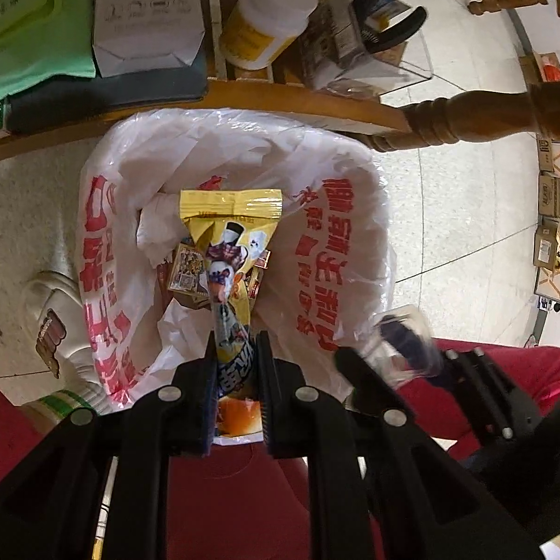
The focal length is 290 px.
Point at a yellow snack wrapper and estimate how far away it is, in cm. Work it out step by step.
Location: (231, 226)
Opposite edges: (231, 191), (231, 395)
Span in the image = 395 − 191 = 204 px
Actual span ≈ 7.6 cm
Distance = focal length × actual span / span in the image = 290 × 7.6 / 204 = 10.8 cm
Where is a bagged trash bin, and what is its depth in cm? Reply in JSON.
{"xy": [327, 279], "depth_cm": 26.8}
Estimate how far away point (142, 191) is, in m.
0.249
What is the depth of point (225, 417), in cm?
9.9
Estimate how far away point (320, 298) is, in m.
0.278
